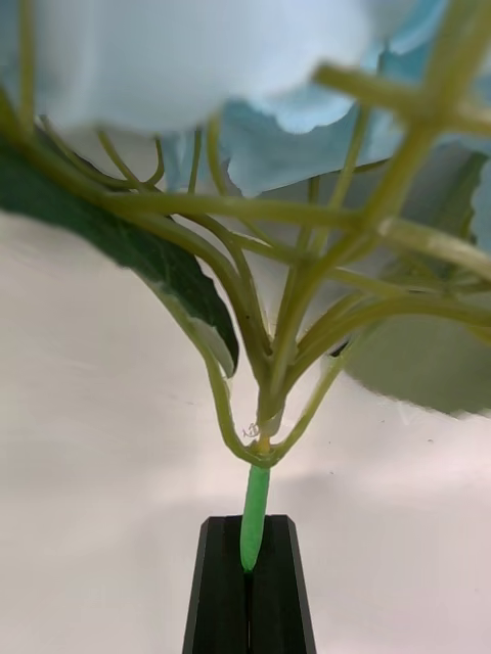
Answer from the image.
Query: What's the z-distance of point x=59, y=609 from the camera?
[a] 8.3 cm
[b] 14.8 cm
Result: b
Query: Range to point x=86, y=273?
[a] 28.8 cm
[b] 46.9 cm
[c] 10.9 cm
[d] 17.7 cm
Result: c
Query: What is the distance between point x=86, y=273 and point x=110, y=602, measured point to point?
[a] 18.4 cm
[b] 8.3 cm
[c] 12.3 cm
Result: c
